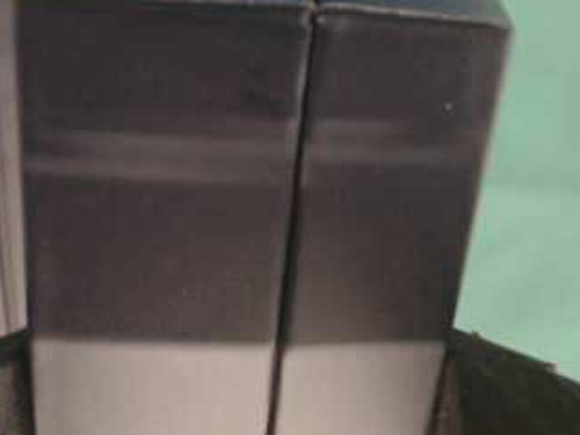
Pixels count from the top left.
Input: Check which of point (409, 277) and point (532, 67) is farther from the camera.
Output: point (532, 67)
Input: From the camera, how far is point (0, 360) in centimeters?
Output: about 13.3 cm
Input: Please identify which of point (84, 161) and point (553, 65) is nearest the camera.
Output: point (84, 161)
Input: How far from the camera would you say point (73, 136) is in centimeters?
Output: about 11.3 cm
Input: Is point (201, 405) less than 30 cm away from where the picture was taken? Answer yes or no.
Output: yes
